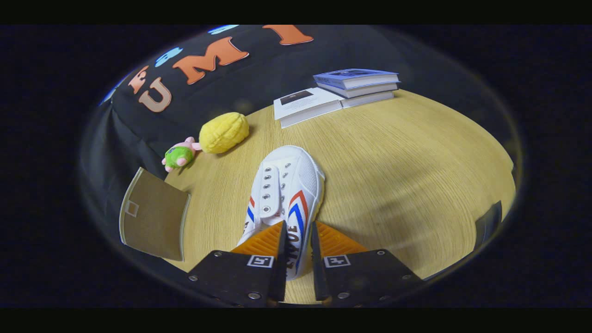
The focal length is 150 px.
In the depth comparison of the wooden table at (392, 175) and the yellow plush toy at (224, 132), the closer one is the wooden table.
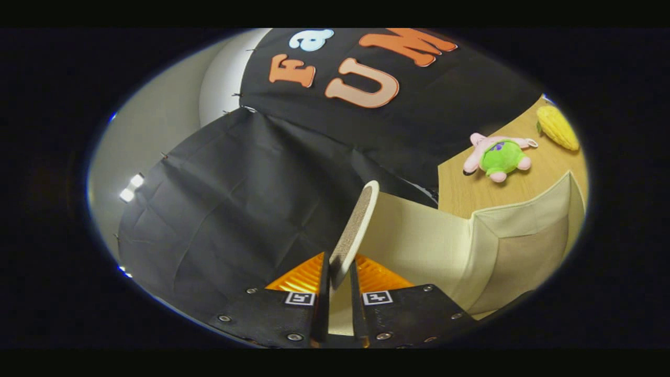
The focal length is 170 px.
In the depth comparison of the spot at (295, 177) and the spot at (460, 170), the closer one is the spot at (460, 170).
